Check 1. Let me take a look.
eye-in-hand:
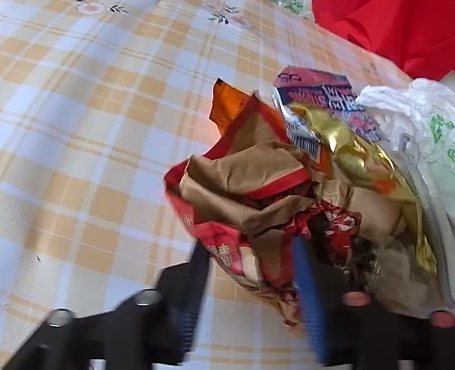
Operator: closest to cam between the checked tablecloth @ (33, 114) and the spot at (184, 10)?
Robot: the checked tablecloth @ (33, 114)
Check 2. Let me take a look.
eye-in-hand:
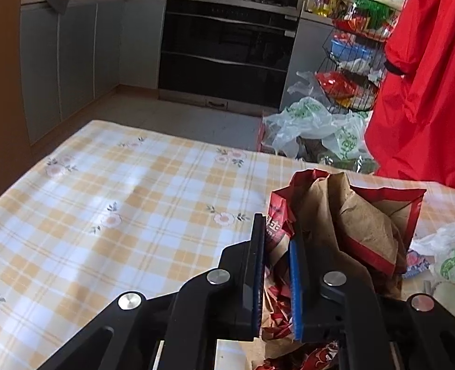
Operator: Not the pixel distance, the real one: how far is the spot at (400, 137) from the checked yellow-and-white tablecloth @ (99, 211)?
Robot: 70.1 cm
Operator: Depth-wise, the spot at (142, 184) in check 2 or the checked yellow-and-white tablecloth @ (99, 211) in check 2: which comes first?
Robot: the checked yellow-and-white tablecloth @ (99, 211) in check 2
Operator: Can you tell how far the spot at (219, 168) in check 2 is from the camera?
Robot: 53.6 cm
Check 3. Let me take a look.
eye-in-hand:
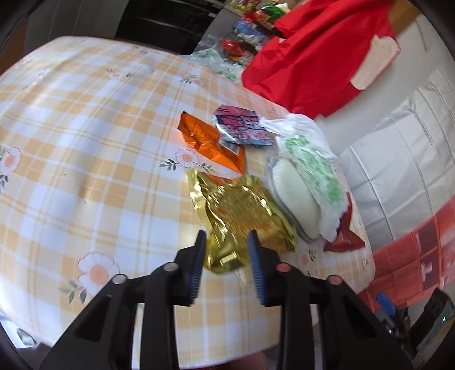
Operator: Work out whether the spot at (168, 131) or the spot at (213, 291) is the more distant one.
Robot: the spot at (168, 131)
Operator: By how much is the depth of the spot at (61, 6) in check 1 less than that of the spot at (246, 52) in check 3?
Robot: 74.5 cm
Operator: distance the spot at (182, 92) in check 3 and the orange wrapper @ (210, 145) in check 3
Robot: 14.5 cm
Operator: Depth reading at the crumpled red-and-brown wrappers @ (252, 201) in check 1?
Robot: 12.8 cm
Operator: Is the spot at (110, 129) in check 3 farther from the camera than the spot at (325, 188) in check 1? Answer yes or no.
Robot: yes
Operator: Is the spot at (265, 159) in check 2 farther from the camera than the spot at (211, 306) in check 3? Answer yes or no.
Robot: yes
